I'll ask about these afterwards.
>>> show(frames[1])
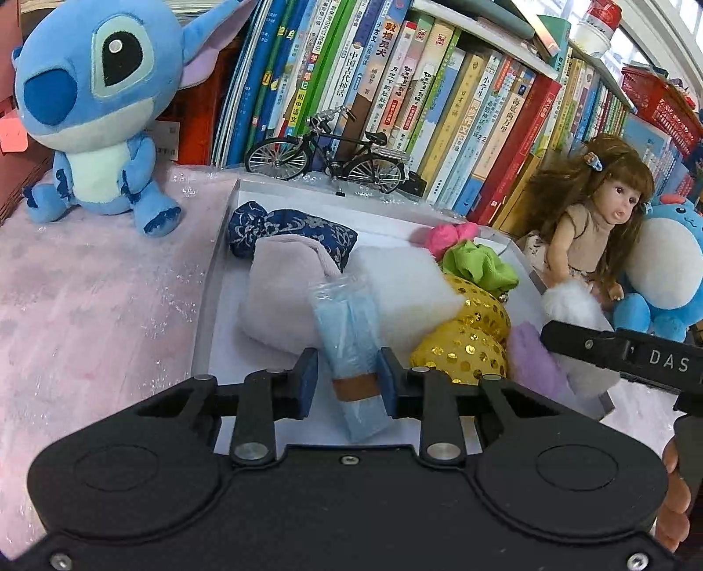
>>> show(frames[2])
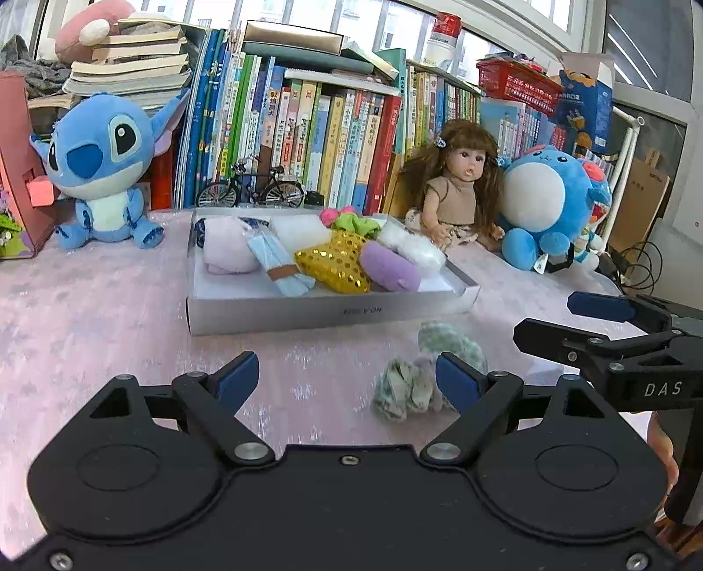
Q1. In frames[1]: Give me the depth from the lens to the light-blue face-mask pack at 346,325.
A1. 15.0 centimetres

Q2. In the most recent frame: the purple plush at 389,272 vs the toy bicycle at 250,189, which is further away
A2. The toy bicycle

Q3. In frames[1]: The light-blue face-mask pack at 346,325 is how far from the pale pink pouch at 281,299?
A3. 3.9 centimetres

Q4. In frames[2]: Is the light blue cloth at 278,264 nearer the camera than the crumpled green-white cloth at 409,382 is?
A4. No

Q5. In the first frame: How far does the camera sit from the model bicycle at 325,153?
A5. 34.4 centimetres

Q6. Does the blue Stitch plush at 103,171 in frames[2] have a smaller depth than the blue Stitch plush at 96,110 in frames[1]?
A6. No

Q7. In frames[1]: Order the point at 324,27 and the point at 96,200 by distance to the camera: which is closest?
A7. The point at 96,200

